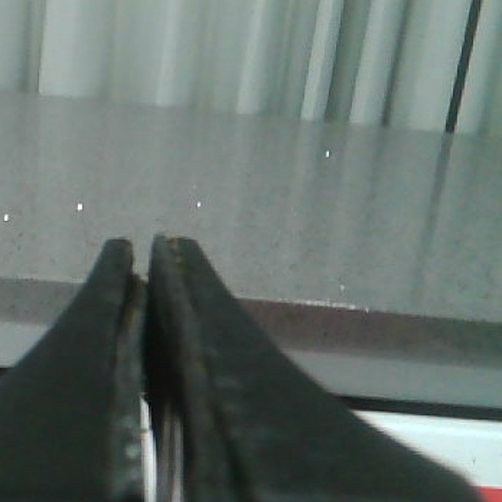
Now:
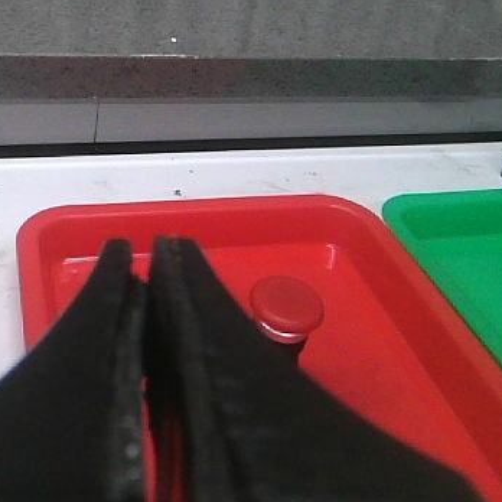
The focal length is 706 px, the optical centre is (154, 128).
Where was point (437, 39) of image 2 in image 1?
out of view
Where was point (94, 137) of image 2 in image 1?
hidden
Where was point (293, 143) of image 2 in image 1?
[480, 416]
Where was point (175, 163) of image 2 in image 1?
hidden
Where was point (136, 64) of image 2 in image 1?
[301, 310]
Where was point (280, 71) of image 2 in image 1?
[463, 333]
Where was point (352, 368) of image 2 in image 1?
out of view
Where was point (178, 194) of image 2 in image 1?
hidden
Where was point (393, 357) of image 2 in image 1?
out of view
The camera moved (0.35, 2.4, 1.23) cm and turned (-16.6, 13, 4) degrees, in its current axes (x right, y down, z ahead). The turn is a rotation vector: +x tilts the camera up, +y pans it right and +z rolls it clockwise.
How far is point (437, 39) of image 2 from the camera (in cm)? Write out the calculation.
In image 1: out of view, so can't triangulate
Depth ~ 67.6 cm
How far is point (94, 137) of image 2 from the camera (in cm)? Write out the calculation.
In image 1: hidden, so can't triangulate
Depth ~ 61.2 cm
